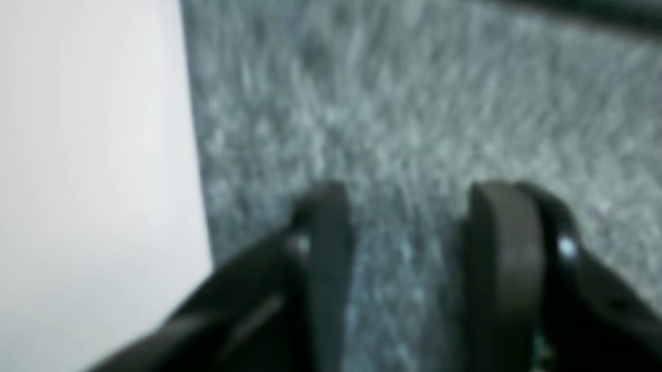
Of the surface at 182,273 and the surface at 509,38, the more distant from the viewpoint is the surface at 509,38.
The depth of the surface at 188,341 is 74 millimetres.
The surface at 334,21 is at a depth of 143 millimetres.
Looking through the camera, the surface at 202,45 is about 138 millimetres away.
